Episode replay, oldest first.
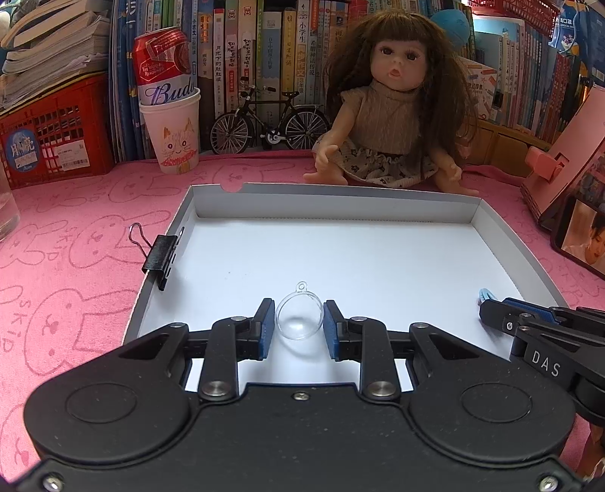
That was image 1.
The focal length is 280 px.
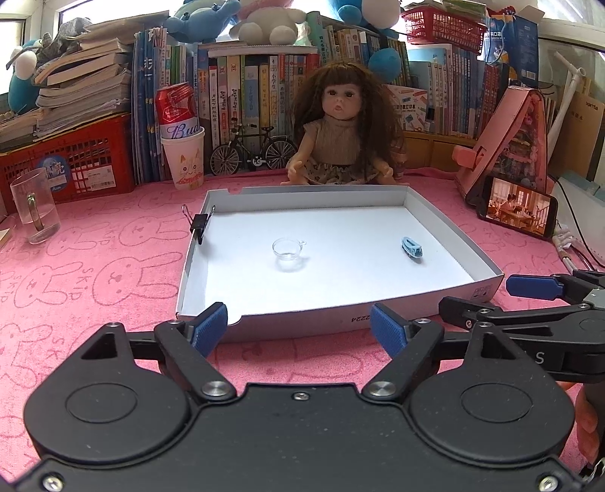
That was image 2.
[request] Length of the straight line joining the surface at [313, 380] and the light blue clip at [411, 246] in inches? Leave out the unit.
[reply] 8
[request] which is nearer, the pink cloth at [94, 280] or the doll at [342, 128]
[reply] pink cloth
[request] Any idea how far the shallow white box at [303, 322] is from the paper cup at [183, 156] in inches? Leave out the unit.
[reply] 14
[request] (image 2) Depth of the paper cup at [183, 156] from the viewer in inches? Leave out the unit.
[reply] 16
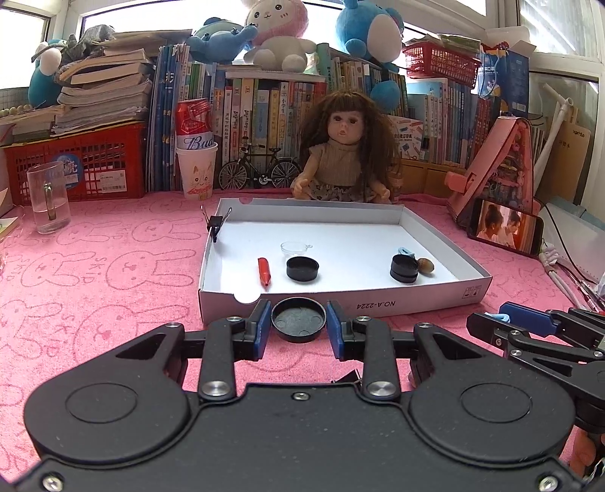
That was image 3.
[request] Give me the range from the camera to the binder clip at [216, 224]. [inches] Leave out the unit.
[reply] 12
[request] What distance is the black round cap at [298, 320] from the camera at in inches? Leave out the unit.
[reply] 6
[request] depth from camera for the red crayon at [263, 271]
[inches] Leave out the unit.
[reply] 11
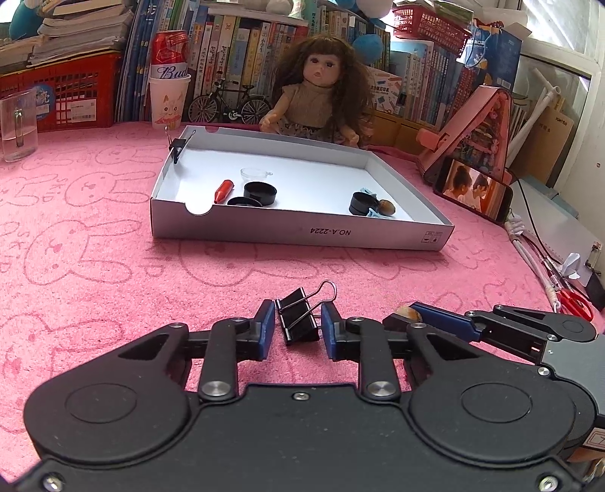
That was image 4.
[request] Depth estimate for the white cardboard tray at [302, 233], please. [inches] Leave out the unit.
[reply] 9
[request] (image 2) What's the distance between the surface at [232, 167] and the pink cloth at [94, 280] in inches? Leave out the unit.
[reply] 13
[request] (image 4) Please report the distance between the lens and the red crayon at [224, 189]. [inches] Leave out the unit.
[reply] 11
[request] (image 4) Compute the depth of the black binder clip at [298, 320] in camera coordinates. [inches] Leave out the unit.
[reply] 6
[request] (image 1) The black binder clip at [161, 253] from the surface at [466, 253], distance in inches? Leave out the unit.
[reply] 10
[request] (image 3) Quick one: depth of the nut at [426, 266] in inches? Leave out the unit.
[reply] 13
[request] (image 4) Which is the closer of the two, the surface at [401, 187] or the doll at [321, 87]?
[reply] surface at [401, 187]
